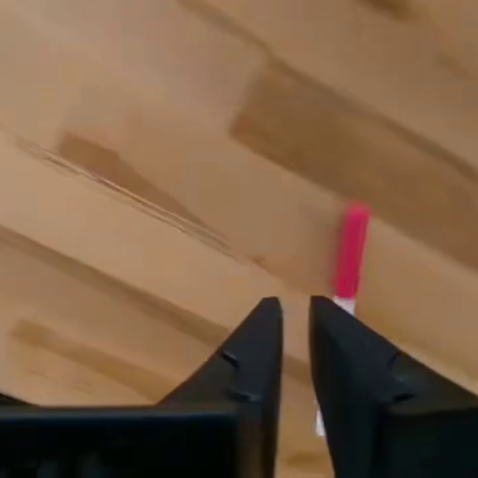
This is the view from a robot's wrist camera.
Compute the distance from the fingertips to the pink marker near (x=353, y=231). Answer in m. No need to be exact. Number only.
0.11
